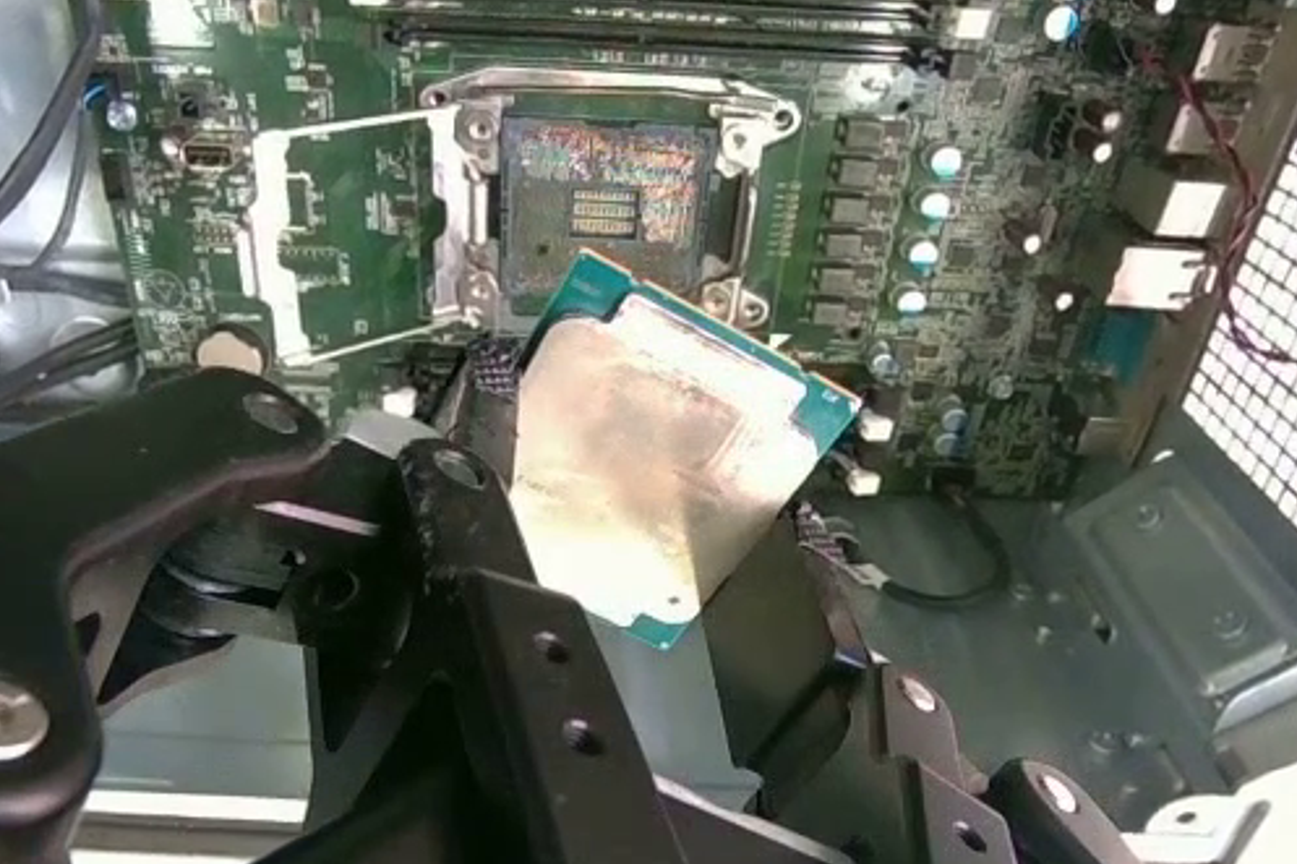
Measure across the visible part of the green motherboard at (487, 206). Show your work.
Physical size: about 28.6 cm
Edges: (113, 206), (1115, 206)
Size in pixels = 1115 - 113 = 1002 px
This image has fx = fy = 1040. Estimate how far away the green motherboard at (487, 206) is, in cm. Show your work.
Distance = focal length * physical size / size in pixels = 1040 * 28.6 / 1002 = 29.7 cm
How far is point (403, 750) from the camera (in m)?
0.091
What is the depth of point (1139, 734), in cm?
24.8
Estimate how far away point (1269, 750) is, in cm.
21.9
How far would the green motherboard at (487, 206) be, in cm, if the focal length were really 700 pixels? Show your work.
Distance = focal length * physical size / size in pixels = 700 * 28.6 / 1002 = 20.0 cm
